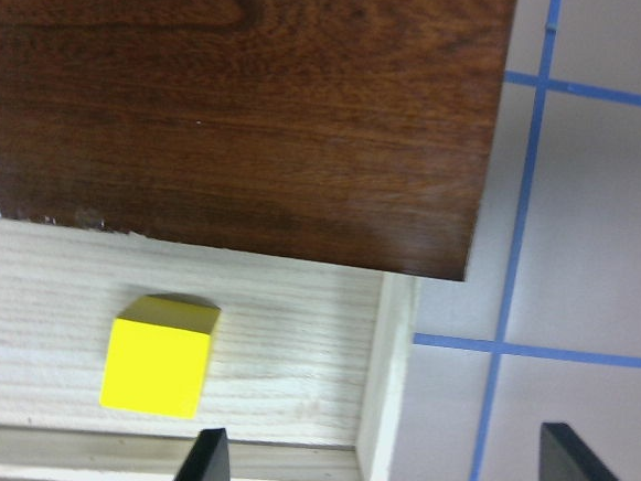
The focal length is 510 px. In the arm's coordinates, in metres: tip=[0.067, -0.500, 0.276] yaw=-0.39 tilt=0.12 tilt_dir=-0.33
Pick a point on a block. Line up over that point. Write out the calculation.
Block: pixel (162, 334)
Where the gripper would land: (331, 320)
Offset right in the picture ≈ -0.093 m
Offset up in the picture ≈ 0.004 m
Picture right, in the arm's axes = (cos(yaw), sin(yaw)) = (cos(-0.39), sin(-0.39)) = (0.925, -0.380)
Picture up, in the arm's axes = (-sin(yaw), cos(yaw)) = (0.380, 0.925)
Move = offset right * picture right + offset up * picture up = -0.093 * (0.925, -0.380) + 0.004 * (0.380, 0.925) = (-0.085, 0.039) m
Goal = tip + move = (0.067, -0.500) + (-0.085, 0.039) = (-0.018, -0.461) m
Distance to move = sqrt((-0.085)^2 + 0.039^2) = 0.094 m
Lined up before moving (within 0.02 m)? 0.094 >= 0.02, so no
